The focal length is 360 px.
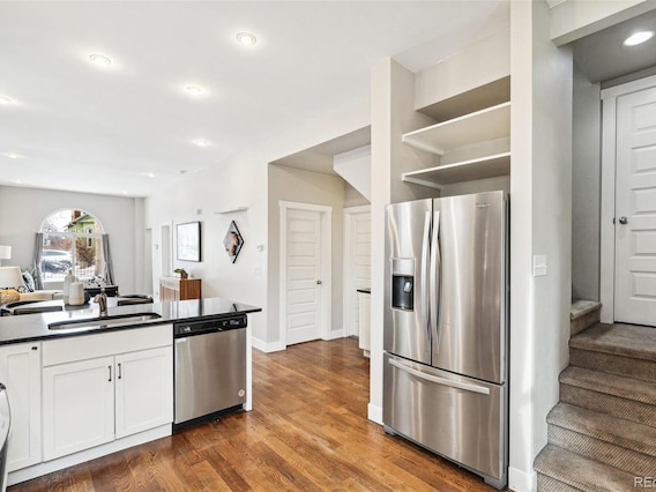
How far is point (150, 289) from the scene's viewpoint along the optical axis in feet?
33.9

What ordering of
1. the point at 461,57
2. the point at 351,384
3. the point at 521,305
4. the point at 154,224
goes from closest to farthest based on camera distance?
the point at 521,305 < the point at 461,57 < the point at 351,384 < the point at 154,224

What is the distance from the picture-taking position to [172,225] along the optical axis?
322 inches

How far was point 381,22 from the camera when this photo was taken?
246 cm

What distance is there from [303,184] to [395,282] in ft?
9.81

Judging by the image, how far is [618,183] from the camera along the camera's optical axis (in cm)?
293

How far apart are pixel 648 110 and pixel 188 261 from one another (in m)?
7.23

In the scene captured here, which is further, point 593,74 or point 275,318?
point 275,318

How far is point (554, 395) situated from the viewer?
2257 millimetres

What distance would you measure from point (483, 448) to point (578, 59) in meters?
2.93

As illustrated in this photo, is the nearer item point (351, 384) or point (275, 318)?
point (351, 384)

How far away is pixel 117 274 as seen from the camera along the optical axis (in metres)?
10.1

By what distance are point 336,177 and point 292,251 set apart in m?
1.40

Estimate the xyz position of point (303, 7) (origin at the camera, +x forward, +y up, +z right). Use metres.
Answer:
(2.30, 1.53, -0.16)

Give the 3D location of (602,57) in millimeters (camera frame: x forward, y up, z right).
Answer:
(2684, 1454, 2113)

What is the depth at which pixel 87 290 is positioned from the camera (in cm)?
434

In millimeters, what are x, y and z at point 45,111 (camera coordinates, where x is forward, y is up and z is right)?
(4040, 1481, -3104)

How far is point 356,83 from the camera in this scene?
3348 mm

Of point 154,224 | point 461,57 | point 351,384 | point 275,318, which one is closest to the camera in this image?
point 461,57

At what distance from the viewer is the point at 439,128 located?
2.73 metres

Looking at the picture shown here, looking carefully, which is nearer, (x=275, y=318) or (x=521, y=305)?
(x=521, y=305)

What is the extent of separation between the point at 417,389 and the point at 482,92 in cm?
230

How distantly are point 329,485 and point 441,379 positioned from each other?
0.93 m
